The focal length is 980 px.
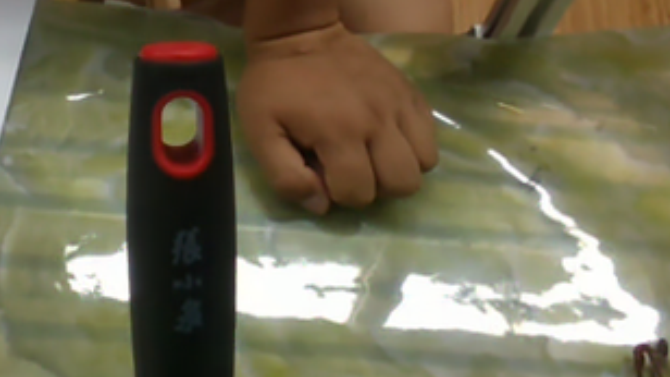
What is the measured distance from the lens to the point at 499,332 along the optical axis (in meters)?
0.58

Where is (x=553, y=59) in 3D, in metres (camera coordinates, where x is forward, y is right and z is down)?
(0.624, 0.132, -0.079)

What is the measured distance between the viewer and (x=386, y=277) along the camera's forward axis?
586 millimetres

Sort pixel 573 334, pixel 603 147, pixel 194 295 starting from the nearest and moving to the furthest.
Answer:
1. pixel 194 295
2. pixel 573 334
3. pixel 603 147

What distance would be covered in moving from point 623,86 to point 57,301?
361 mm

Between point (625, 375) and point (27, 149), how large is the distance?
0.37 metres

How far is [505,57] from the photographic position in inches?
24.77

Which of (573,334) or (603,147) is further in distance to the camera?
(603,147)

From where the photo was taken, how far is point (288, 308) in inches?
22.23

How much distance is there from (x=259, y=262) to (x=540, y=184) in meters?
0.19

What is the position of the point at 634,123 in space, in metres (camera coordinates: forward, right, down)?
(0.637, 0.182, -0.040)

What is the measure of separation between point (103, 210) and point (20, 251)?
0.178 ft

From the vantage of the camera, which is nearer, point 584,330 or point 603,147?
point 584,330

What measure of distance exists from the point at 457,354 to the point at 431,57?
0.636ft

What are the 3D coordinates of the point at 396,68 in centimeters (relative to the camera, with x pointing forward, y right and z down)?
(64.5, 4.0, -7.7)

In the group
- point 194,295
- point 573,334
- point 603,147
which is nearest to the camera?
point 194,295

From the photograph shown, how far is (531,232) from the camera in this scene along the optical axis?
24.38 inches

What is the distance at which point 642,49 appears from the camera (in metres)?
0.60

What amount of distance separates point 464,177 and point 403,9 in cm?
19.3

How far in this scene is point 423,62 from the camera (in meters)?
0.65

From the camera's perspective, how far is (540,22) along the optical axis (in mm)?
607

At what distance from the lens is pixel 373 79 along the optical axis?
598mm
